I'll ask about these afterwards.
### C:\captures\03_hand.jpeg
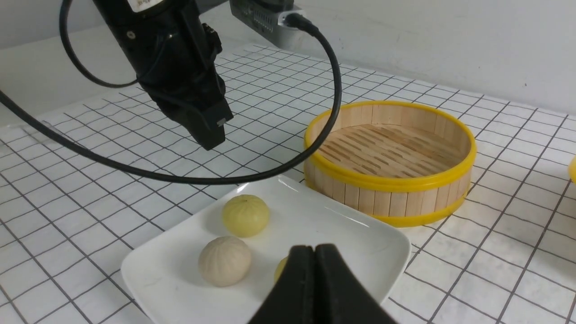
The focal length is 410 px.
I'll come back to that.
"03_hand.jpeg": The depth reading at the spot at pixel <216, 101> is 12.6 inches.
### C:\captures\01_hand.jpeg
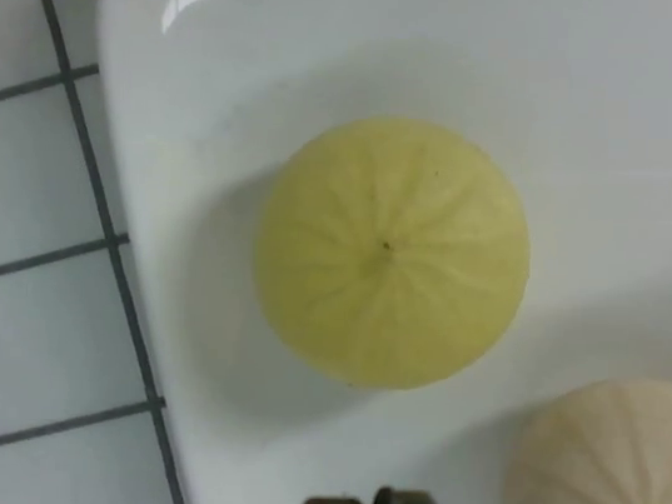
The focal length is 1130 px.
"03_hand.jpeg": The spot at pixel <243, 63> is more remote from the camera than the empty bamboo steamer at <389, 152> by 17.8 inches.
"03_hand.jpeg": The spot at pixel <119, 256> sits 18.2 inches from the camera.
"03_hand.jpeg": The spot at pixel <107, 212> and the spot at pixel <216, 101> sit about 11.8 inches from each other.
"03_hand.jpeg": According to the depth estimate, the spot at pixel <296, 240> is 18.1 inches from the camera.
